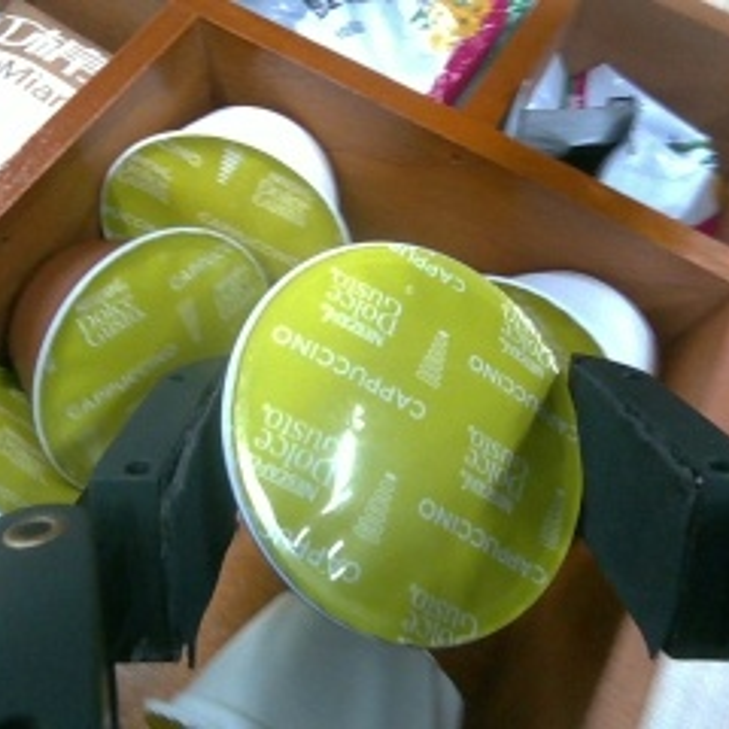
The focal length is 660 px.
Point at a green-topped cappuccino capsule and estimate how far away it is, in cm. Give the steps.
Pixel: (402, 444)
Opposite edges: (374, 245), (428, 645)
Size in pixels = sqrt((428 - 374)^2 + (645 - 245)^2) = 404 px
Actual size ≈ 5.0 cm
Depth = focal length * actual size / size in pixels = 660 * 5.0 / 404 = 8.2 cm
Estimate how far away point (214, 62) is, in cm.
14.2
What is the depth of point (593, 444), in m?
0.083
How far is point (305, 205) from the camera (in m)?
0.125
